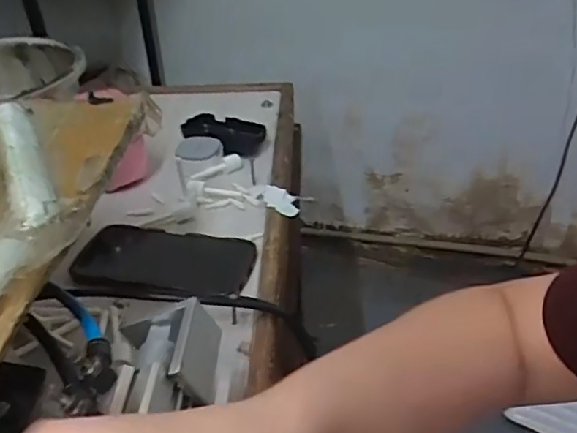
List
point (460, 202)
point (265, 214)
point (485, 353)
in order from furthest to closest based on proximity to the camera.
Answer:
point (460, 202), point (265, 214), point (485, 353)

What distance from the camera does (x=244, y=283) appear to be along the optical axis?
1.688 ft

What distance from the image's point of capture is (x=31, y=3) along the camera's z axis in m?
1.04

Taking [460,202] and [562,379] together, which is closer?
[562,379]

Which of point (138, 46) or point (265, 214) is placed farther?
point (138, 46)

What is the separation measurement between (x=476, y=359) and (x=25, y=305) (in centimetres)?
24.0

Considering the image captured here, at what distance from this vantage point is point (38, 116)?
464 mm

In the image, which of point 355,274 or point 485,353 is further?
point 355,274

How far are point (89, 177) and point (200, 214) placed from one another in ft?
0.77

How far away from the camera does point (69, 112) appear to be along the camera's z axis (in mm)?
473

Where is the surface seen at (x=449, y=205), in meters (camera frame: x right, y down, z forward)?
(0.426, -0.028, 1.506)

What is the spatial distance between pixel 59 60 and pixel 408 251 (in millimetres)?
1136

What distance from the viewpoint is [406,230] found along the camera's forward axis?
160.5cm

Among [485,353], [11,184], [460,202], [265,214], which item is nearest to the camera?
[485,353]

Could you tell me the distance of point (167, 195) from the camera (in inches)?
24.44

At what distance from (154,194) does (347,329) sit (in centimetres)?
97.7

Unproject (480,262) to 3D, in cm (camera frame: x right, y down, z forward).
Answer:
(52.1, 12.6, 153.8)

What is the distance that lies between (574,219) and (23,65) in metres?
1.24

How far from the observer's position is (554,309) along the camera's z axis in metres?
0.30

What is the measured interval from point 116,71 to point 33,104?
113.1 centimetres

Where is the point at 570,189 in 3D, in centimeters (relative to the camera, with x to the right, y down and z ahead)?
(64.7, -6.3, 130.2)

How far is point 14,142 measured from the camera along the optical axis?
1.329 feet

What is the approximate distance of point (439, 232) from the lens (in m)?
1.56
